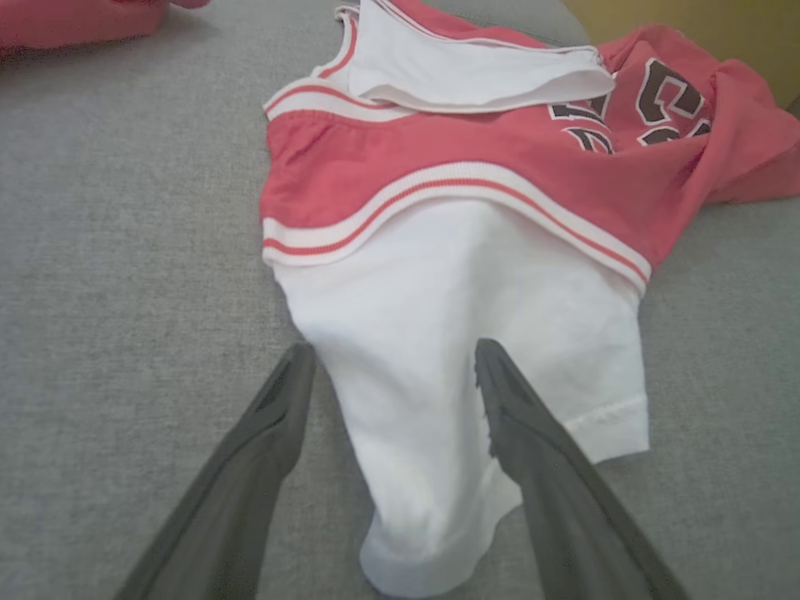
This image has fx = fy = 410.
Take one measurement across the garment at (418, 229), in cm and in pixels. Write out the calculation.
Actual size ≈ 16.4 cm
Endpoints: (269, 127), (643, 383)
Size in pixels = sqrt((643 - 269)^2 + (383 - 127)^2) = 453 px
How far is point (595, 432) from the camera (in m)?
0.121
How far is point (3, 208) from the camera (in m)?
0.124
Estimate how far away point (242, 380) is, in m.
0.115
